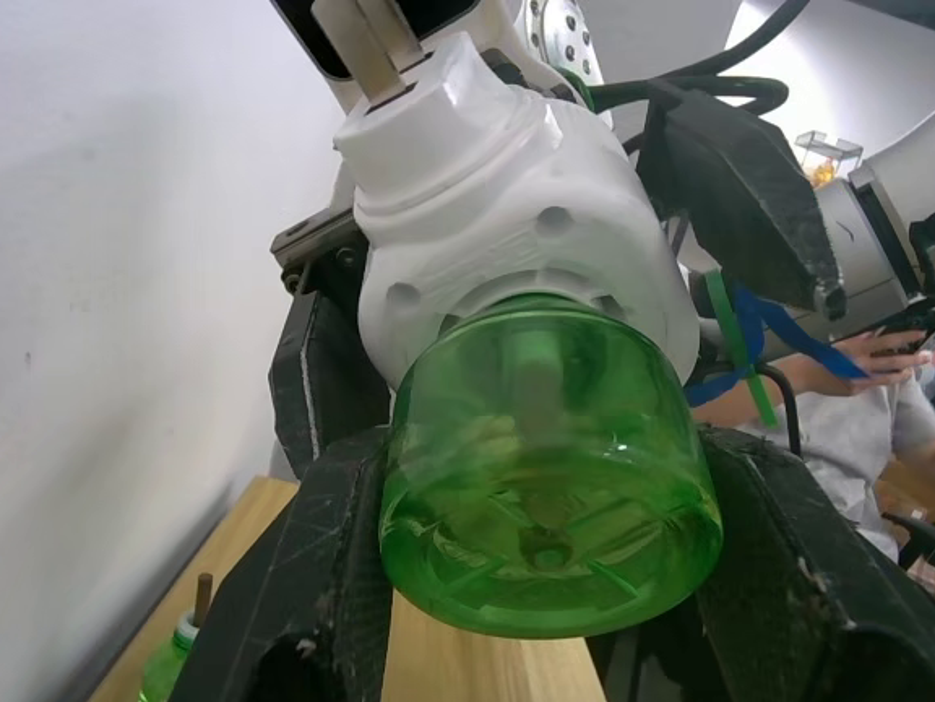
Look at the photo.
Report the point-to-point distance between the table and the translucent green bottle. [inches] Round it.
Best guess: 13 inches.
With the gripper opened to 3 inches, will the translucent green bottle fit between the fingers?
Yes.
